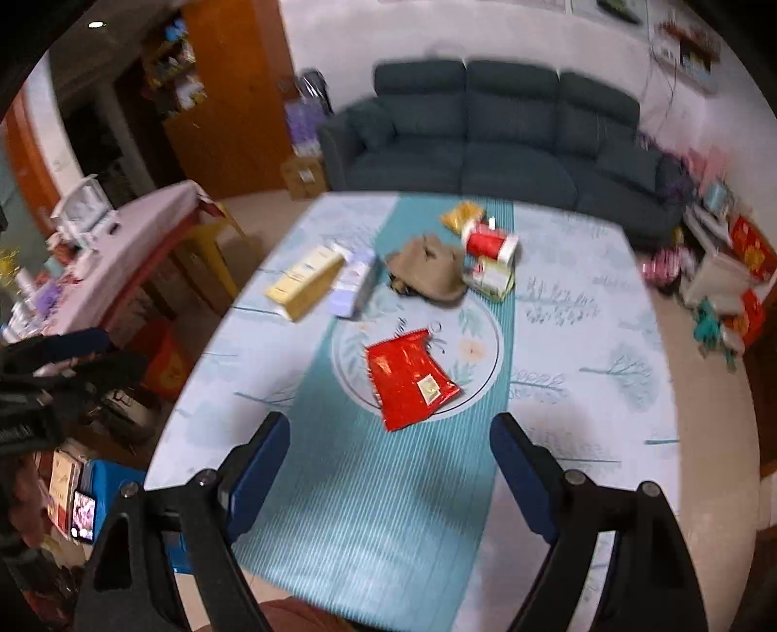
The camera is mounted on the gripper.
> How about the red wrapper at (411, 385), does it exceed 0.042 m across? Reply YES or NO.
YES
> i need the depth for the red cup at (481, 240)
Tell me briefly.
Looks like 0.383 m.
> What is the distance between the camera and the red wrapper at (411, 385)? Tell me briefly.
It's about 0.304 m away.
